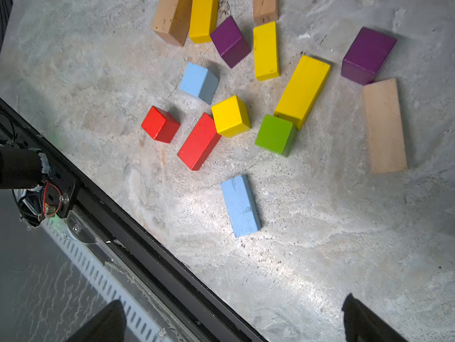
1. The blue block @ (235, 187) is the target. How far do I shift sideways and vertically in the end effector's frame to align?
The gripper should go 0.6 centimeters to the right and 2.4 centimeters down.
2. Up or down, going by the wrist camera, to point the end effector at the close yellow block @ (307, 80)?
Up, as the camera sees it.
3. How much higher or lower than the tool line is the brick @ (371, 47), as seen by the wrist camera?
10.2 centimeters up in the tool frame.
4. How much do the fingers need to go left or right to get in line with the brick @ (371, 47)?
Approximately 11.8 centimeters to the right.
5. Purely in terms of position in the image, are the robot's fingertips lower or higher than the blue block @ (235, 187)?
In the image, the robot's fingertips appear lower than the blue block @ (235, 187).
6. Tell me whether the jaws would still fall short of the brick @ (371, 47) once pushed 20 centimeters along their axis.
no
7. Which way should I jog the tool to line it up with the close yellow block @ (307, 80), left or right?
Right!
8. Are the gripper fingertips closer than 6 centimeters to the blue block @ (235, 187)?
no
